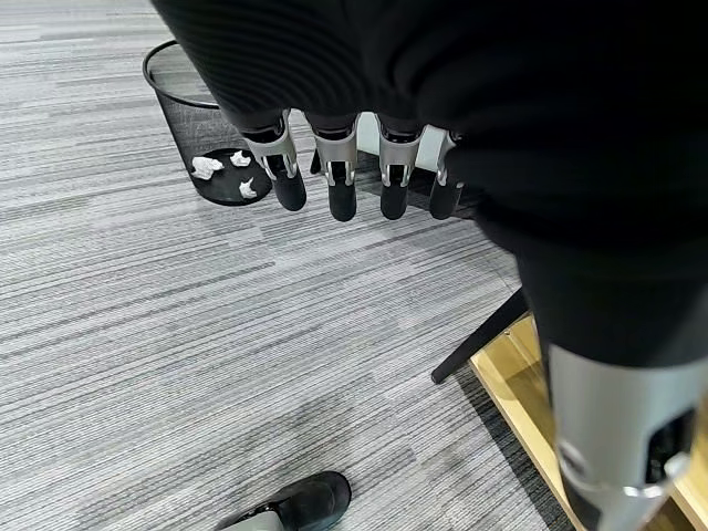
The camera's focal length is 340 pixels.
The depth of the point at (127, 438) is 505 mm.
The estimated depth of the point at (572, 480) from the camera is 84 mm.
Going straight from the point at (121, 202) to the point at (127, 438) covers 459 mm.
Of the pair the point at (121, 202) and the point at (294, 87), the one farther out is the point at (121, 202).
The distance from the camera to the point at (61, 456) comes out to 477 mm.
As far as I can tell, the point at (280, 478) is 519 mm from the camera.
